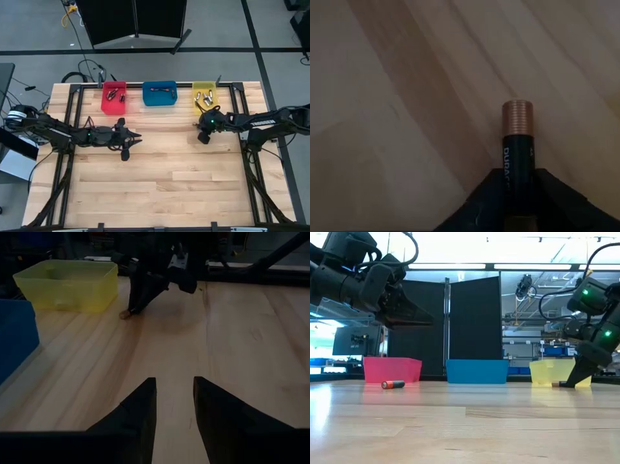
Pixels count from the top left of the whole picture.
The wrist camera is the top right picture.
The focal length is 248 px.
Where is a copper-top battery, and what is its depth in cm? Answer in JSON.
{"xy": [518, 148], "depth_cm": 9.6}
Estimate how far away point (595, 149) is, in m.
0.11
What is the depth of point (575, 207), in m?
0.07
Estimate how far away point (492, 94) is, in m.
0.12
